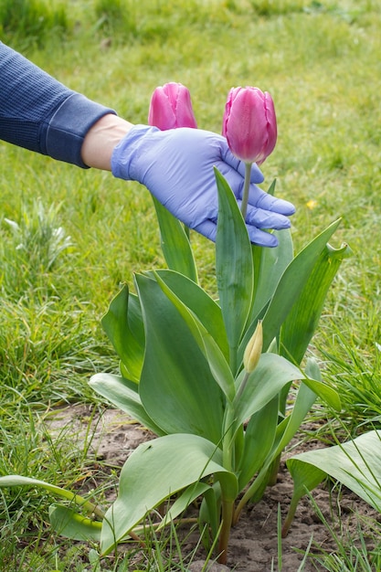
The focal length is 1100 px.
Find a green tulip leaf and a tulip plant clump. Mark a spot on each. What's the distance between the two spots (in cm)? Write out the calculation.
Green tulip leaf: at (233, 265), depth ≈ 103.6 cm
Tulip plant clump: at (215, 351), depth ≈ 98.2 cm
Gap across the image ≈ 8.0 cm
Depth gap = 103.6 - 98.2 = 5.4 cm
Distance = √(gap across the image² + depth gap²) = √(8.0² + 5.4²) = 9.7 cm
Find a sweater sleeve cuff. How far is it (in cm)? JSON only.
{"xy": [71, 128], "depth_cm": 124.3}
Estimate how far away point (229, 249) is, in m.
1.036
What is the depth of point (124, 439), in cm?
126.3
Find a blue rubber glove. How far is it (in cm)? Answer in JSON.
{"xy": [195, 178], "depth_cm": 113.7}
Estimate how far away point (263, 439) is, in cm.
106.2
